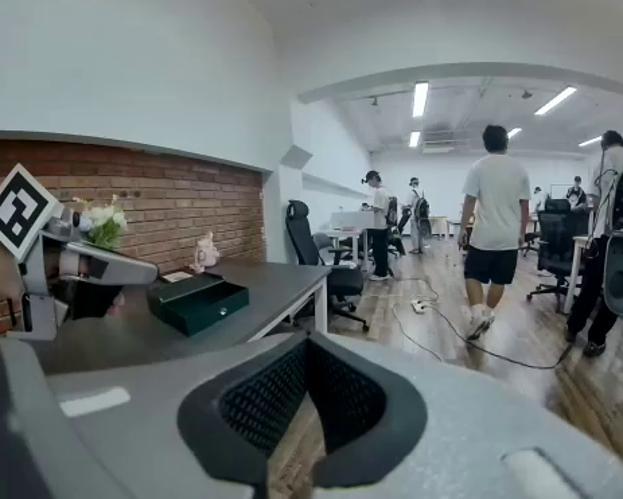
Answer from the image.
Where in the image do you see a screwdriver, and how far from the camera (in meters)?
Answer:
I can't spot any screwdriver.
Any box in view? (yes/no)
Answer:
Yes.
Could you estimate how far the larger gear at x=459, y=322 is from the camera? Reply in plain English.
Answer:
I can't see the larger gear here.
